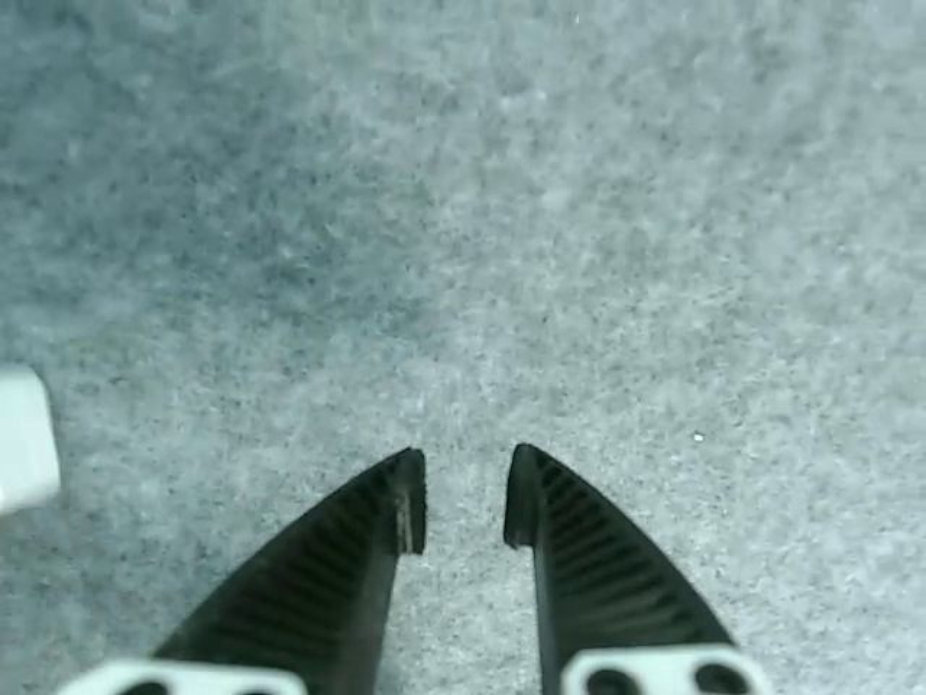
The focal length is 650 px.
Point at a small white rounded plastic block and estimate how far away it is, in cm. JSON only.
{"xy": [22, 433], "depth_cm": 15.1}
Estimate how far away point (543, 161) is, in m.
0.144
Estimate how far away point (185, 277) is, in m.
0.149
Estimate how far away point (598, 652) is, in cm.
7.9
